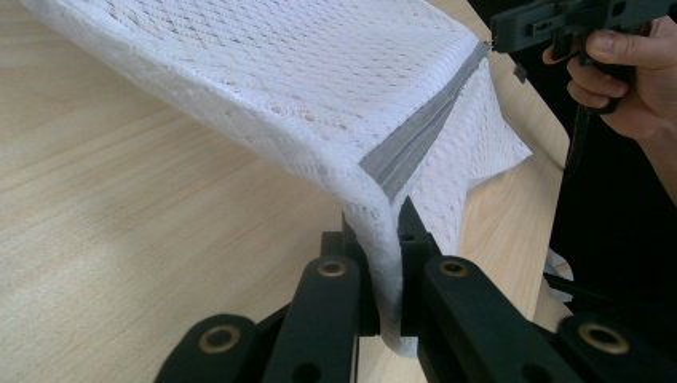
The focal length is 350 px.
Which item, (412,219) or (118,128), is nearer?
(412,219)

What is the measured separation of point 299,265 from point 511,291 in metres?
0.171

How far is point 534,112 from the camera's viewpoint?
0.456 meters

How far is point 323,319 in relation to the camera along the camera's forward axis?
5.8 cm

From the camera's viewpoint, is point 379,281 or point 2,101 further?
point 2,101

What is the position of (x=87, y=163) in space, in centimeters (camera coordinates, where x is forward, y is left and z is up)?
(11.9, 8.7, 1.0)

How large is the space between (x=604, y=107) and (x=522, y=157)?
0.086 metres

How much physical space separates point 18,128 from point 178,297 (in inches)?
2.98

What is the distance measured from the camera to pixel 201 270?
12.7 centimetres

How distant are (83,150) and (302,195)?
0.283 feet

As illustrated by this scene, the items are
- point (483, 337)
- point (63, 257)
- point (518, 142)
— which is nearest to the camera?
point (483, 337)

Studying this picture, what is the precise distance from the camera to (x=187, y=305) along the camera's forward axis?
0.120m

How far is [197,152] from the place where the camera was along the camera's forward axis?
144 mm

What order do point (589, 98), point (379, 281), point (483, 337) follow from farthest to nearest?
1. point (589, 98)
2. point (379, 281)
3. point (483, 337)

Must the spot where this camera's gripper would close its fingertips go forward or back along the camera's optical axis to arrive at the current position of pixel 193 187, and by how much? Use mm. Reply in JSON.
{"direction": "forward", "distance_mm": 24}

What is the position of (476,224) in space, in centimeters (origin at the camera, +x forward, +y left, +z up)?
(25.4, -10.1, -2.4)

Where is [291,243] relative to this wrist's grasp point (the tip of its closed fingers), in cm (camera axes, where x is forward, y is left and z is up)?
(3.7, 3.0, -1.5)

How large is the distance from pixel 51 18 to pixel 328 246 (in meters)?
0.112

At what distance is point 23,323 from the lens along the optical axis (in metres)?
0.095

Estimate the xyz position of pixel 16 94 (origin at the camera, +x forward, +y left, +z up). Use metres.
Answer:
(0.116, 0.108, 0.033)

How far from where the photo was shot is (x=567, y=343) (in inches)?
2.09

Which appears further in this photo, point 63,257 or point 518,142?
point 518,142

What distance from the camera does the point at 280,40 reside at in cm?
19.1

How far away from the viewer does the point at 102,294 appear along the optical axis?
0.108 metres

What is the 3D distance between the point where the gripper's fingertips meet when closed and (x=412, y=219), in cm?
2.1

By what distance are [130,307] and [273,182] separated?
0.074m

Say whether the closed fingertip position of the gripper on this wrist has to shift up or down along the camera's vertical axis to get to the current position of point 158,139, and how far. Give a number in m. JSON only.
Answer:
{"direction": "up", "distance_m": 0.028}
